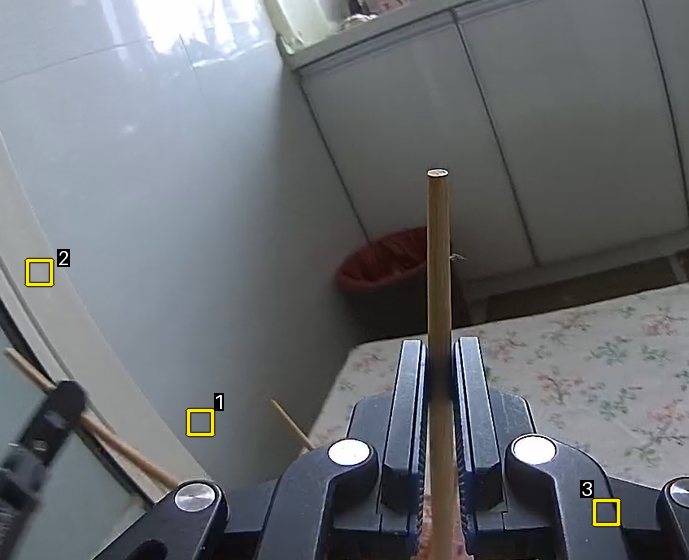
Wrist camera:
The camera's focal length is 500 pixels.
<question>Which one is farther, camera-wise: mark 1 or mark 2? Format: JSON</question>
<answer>{"estimate": "mark 1"}</answer>
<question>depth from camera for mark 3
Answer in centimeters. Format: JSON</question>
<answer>{"estimate_cm": 6.0}</answer>
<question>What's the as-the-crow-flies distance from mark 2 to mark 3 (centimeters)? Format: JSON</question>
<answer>{"estimate_cm": 47.6}</answer>
